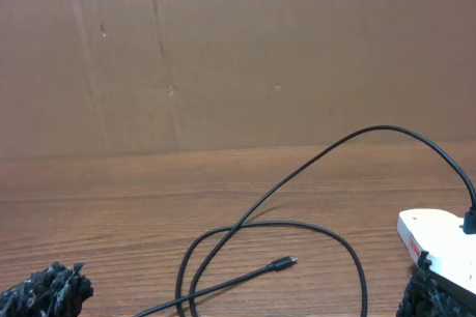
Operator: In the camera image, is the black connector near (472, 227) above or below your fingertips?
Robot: above
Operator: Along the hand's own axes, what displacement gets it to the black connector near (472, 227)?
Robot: right 19.3 centimeters; down 10.0 centimeters; forward 16.5 centimeters
